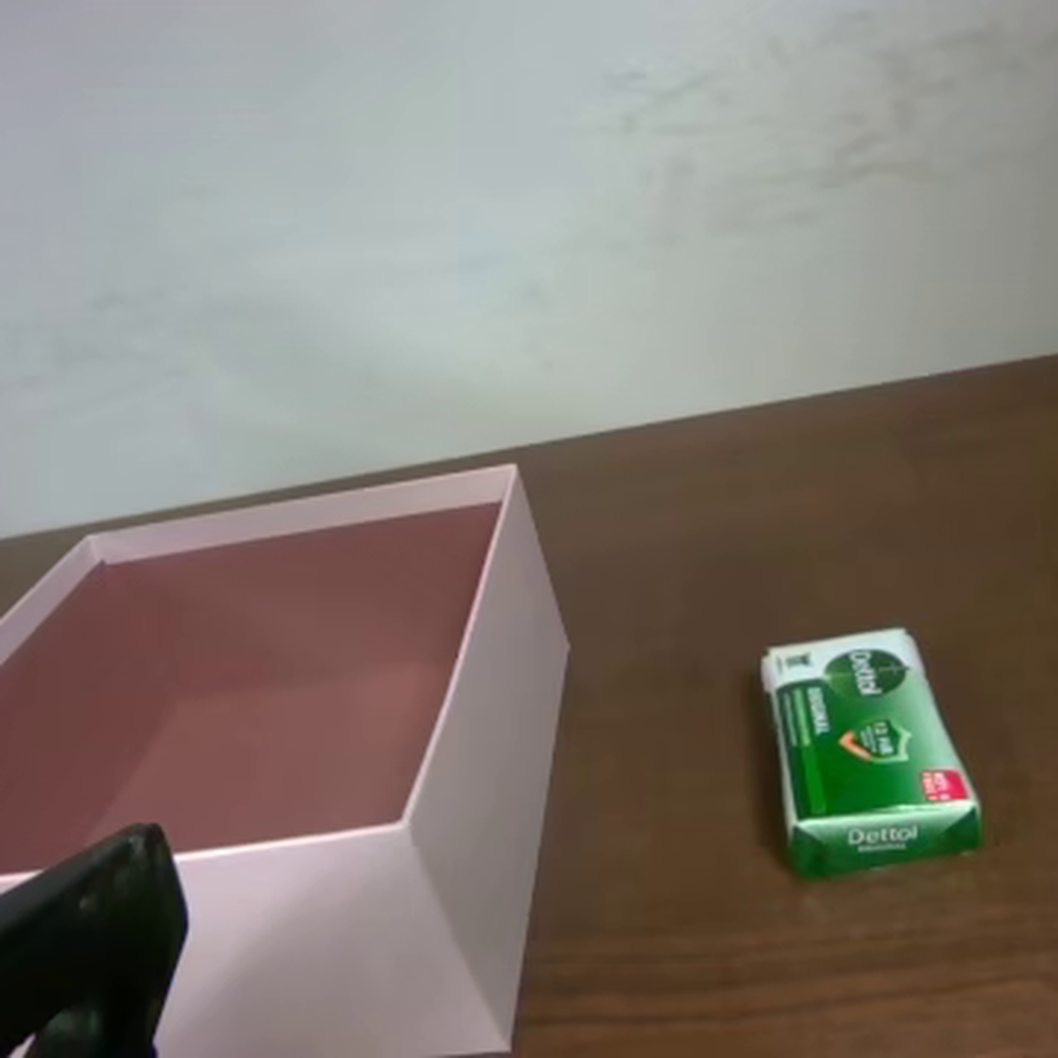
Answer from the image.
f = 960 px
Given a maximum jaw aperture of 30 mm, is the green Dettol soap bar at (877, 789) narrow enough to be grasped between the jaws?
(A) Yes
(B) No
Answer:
(B) No
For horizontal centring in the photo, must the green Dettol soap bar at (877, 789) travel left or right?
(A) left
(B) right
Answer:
(A) left
